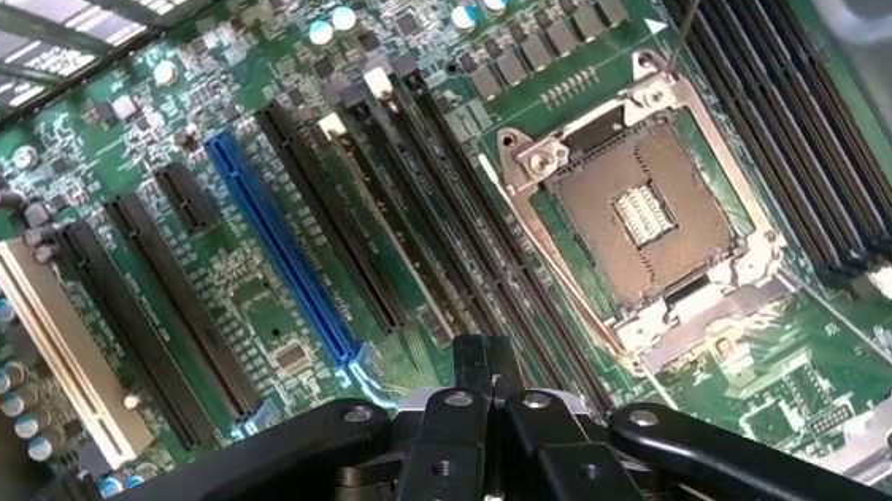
Query: Can the hand, opened 70mm, get around the empty CPU socket?
Result: yes
